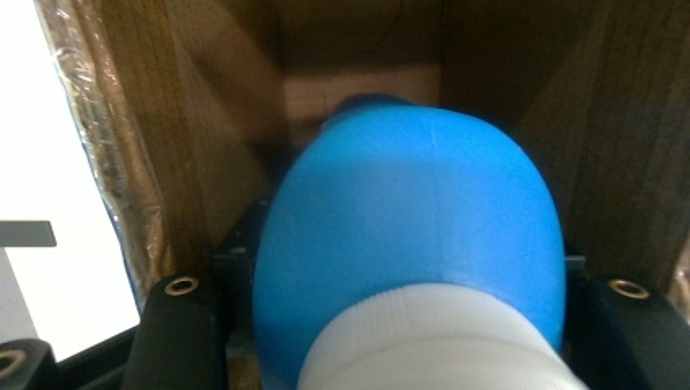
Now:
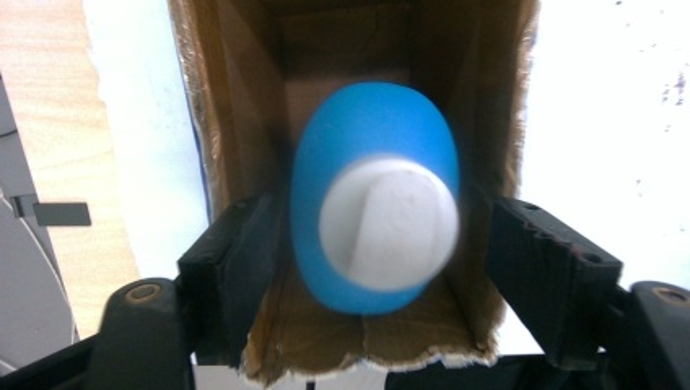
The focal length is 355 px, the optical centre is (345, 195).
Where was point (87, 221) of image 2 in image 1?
[52, 242]
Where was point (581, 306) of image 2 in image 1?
on the gripper
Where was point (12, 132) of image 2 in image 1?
out of view
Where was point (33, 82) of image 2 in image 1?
out of view
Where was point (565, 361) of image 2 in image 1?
on the gripper
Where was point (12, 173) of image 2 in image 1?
out of view
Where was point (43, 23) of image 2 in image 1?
out of view
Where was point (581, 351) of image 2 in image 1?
on the gripper
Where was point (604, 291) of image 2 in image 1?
on the gripper
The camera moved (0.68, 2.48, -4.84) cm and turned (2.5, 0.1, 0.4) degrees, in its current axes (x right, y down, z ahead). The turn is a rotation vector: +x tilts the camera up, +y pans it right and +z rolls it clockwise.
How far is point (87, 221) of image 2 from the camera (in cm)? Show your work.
Match in image 1: (52, 242)
Lens distortion: small
With the camera's turn undone = (52, 242) rotated by (-2.5, -0.1, -0.4) degrees = (49, 260)
Parallax in y = 260 − 221 = 39 px
Pixels from centre = 260 − 195 = 65 px
Depth = (focal length × move down − pixels from centre × move ahead) / parallax = (355 × 2.48 − 65 × (-4.84)) / 39 = (880.4 − (-314.6)) / 39 = 1195 / 39 = 30.6 cm
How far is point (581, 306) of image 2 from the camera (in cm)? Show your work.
Match in image 1: it moves with the camera, so can't triangulate
Depth by eye ≈ 6.8 cm
